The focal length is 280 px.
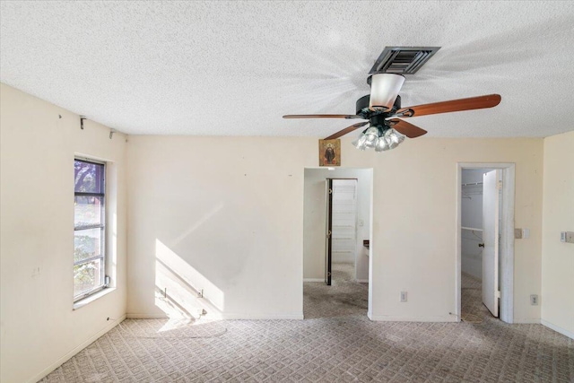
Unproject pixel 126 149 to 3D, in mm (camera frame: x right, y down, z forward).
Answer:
(-2161, -566, 3744)

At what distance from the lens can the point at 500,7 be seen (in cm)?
122

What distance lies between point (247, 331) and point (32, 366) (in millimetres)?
1974

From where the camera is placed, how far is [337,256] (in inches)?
278

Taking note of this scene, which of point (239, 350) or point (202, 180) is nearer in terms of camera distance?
point (239, 350)

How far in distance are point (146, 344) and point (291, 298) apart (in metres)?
1.78

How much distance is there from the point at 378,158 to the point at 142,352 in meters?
3.59

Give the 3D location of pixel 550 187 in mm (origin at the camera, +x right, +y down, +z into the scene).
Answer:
(3400, -46, 3604)

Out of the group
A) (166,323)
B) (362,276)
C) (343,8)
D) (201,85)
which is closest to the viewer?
(343,8)

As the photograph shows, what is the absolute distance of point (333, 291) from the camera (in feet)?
16.0

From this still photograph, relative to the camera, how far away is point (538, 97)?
224 centimetres

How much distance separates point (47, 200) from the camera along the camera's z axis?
8.23 feet

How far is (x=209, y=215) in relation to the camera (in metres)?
3.78

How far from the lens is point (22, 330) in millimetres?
2262

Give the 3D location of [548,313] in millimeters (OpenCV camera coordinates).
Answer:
(3342, 1559, 3566)

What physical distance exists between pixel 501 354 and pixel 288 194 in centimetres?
293

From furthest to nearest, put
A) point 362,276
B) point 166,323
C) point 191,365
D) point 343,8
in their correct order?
point 362,276 > point 166,323 > point 191,365 > point 343,8

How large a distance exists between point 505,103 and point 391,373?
261cm

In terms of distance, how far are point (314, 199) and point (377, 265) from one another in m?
2.10

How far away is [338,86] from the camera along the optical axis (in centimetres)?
206

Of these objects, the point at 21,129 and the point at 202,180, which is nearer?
the point at 21,129

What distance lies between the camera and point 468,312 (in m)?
3.96

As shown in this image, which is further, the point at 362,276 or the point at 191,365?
the point at 362,276
